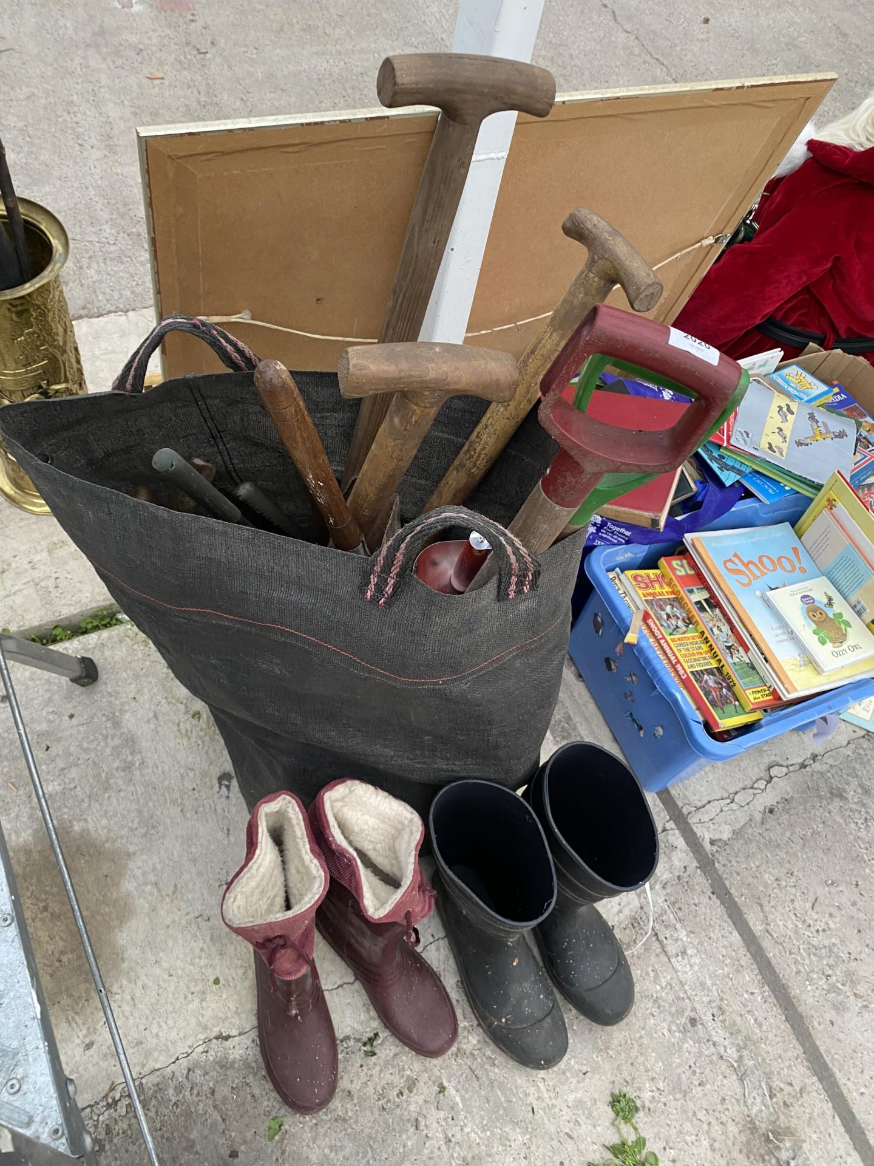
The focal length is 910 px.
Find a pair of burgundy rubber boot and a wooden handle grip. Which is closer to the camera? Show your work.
Pair of burgundy rubber boot: at (349, 913), depth ≈ 85.9 cm
Wooden handle grip: at (550, 344), depth ≈ 74.5 cm
Depths: 74.5 < 85.9
Answer: wooden handle grip
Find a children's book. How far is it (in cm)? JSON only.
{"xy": [689, 652], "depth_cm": 105.1}
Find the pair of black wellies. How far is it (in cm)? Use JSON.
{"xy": [542, 893], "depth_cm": 86.3}
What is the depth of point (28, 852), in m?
0.976
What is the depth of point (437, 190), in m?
0.782
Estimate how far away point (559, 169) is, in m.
0.954
